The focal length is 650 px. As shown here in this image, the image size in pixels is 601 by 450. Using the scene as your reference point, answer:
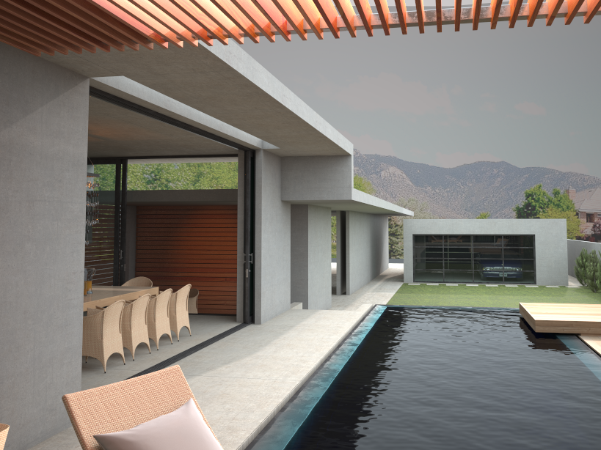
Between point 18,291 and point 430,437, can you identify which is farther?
point 430,437

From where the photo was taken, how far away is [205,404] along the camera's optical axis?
6.81 m

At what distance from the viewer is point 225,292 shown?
17.1 m

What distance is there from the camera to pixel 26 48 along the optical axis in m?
4.57

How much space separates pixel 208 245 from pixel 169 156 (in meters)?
4.24

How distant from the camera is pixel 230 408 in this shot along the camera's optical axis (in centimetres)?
667

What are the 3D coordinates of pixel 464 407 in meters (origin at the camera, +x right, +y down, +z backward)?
(1.66, 1.84, -6.69)

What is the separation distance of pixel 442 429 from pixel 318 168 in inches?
316

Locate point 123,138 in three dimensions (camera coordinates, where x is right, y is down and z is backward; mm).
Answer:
(-2949, -1441, -10785)

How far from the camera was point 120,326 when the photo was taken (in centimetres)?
859

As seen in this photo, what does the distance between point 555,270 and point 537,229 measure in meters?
1.82

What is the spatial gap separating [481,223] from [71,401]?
2659cm

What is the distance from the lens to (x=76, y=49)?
459 cm

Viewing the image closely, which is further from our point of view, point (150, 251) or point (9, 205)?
point (150, 251)

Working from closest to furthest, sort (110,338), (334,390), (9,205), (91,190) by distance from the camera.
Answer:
(9,205) < (334,390) < (110,338) < (91,190)

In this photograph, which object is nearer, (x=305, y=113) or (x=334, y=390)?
(x=334, y=390)

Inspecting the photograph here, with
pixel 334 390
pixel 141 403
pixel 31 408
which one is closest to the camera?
pixel 141 403

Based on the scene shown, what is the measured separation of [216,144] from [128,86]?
4.56 metres

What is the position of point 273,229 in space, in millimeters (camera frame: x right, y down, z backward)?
(-541, 73, -12997)

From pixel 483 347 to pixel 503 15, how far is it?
6961mm

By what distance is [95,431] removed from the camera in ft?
9.13

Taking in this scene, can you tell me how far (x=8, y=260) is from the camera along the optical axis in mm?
5193

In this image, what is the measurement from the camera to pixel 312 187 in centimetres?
1342
